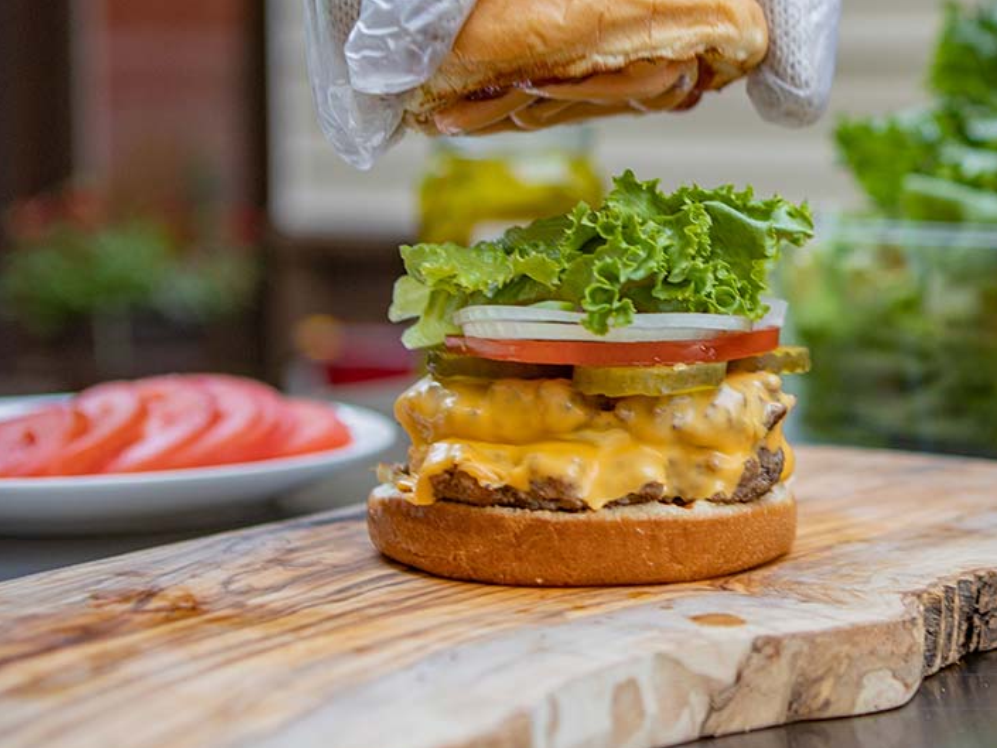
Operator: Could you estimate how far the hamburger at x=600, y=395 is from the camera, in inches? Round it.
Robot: 27 inches
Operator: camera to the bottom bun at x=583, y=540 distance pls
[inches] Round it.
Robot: 26 inches
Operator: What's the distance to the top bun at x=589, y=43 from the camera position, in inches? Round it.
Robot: 27 inches
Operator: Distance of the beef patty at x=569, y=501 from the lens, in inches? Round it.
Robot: 26 inches
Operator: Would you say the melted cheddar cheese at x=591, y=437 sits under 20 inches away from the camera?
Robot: No
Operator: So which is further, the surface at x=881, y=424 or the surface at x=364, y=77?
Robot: The surface at x=881, y=424
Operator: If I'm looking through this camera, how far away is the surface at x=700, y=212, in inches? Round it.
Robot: 28 inches
